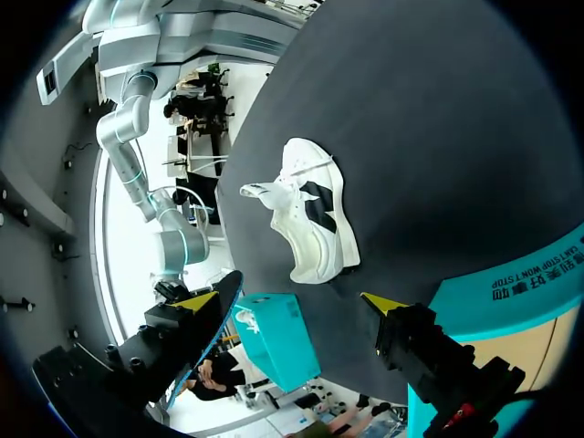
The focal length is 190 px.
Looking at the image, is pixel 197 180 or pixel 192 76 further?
pixel 192 76

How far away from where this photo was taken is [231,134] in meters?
3.001

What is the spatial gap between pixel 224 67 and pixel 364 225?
5.003 m

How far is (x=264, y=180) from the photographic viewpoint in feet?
1.943

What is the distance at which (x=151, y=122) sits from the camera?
9.649 ft

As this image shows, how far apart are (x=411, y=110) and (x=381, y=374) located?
0.511m

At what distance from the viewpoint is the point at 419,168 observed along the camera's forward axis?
0.719ft

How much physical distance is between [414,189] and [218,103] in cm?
387.2

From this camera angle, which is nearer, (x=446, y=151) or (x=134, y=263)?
(x=446, y=151)

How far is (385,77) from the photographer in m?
0.216

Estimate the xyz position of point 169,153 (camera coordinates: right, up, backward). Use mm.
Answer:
(-2281, 1316, -2948)

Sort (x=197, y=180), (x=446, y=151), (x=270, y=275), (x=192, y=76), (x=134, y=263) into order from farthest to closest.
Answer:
(x=192, y=76) → (x=134, y=263) → (x=197, y=180) → (x=270, y=275) → (x=446, y=151)

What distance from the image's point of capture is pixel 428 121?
18.8 centimetres

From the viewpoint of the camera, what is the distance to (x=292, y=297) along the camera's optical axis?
1.752ft

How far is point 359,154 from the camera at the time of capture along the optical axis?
30.0 cm

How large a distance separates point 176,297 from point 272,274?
1.312 feet

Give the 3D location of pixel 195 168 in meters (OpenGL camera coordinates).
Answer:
(-1.718, 1.004, -3.111)

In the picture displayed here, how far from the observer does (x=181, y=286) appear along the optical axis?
0.312 metres

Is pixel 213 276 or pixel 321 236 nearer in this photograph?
pixel 321 236

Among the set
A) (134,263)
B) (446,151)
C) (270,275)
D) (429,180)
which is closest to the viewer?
(446,151)

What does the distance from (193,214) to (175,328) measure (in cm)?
304.1

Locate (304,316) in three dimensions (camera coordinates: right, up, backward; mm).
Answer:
(41, -271, -519)

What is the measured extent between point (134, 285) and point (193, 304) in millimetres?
3401
